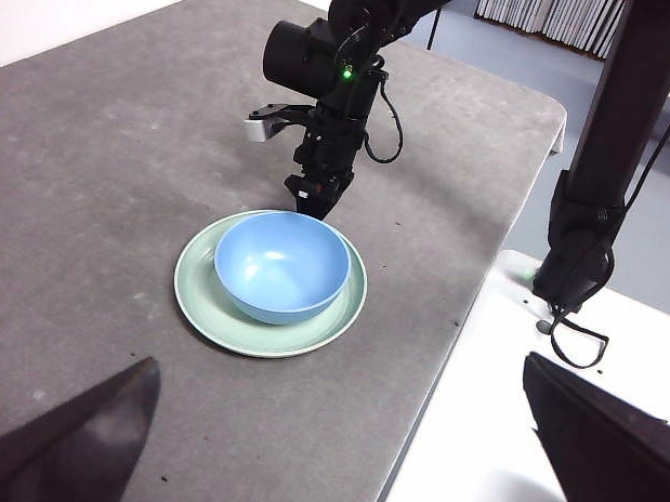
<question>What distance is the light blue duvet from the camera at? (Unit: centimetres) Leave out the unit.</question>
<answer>light blue duvet not found</answer>
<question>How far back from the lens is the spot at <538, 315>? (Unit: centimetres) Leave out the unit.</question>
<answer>56.0</answer>
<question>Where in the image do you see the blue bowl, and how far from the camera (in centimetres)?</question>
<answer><283, 266>, 55.7 cm</answer>
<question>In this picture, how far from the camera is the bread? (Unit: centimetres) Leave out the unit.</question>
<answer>bread not visible</answer>
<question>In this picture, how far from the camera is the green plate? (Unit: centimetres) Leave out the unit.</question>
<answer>50.2</answer>
